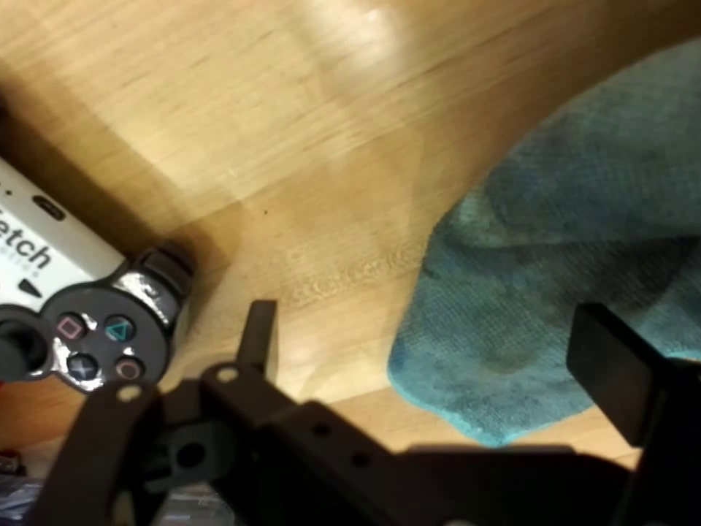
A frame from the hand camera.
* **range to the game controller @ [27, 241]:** 17.2 centimeters
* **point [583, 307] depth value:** 15.7 centimeters
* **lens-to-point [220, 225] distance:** 20.7 centimeters
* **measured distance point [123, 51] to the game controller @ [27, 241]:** 7.1 centimeters
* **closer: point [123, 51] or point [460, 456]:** point [460, 456]
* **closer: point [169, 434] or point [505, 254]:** point [169, 434]
